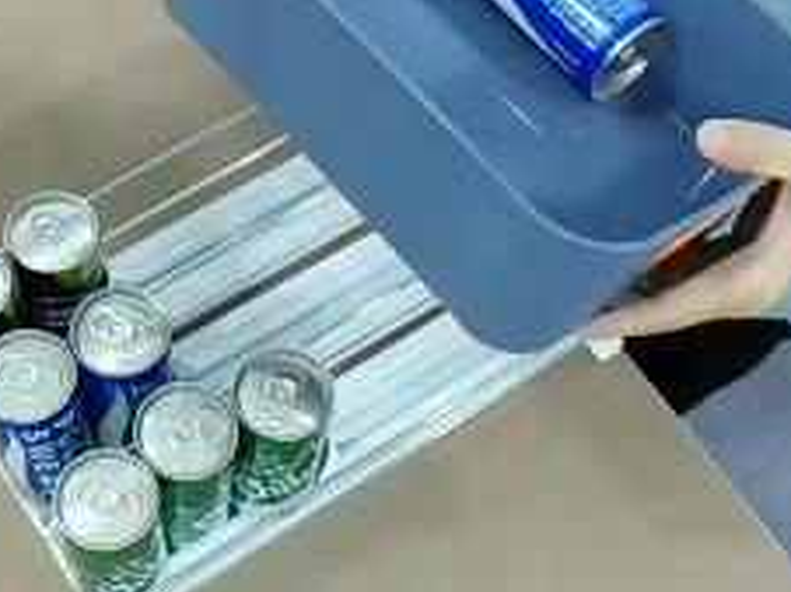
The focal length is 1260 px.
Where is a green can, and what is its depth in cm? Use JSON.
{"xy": [285, 394], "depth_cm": 63.0}
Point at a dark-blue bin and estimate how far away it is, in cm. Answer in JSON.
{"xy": [379, 71], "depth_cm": 49.0}
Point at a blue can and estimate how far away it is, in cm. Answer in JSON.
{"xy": [29, 376], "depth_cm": 62.8}
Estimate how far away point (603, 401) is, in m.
0.780
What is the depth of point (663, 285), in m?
0.554
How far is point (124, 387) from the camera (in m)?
0.643
